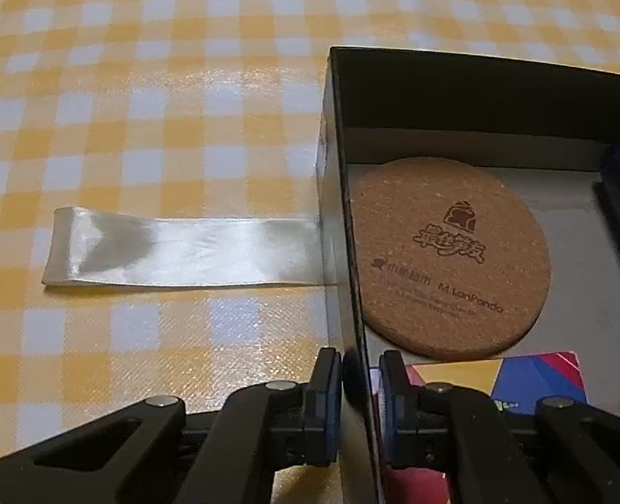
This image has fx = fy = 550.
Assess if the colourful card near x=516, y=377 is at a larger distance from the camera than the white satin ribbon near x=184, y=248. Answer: No
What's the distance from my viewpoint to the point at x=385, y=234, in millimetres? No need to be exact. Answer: 226 mm
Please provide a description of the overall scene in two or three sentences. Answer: A black gripper is positioned at the side wall of an open, dark-edged box, with one jaw on either side of the wall. Inside the box are a round cork coaster with printed markings and a brightly coloured, flat item resembling a card. A shiny white ribbon extends to the left of the box across a yellow and white checked covering.
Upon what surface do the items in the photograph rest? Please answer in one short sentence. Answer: They rest on a surface covered with a glossy yellow and white checked tablecloth.
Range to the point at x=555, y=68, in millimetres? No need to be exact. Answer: 205 mm
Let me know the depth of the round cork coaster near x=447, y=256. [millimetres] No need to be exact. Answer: 222 mm
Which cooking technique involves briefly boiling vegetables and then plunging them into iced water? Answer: Blanching
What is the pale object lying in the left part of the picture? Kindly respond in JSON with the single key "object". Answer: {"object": "white satin ribbon"}
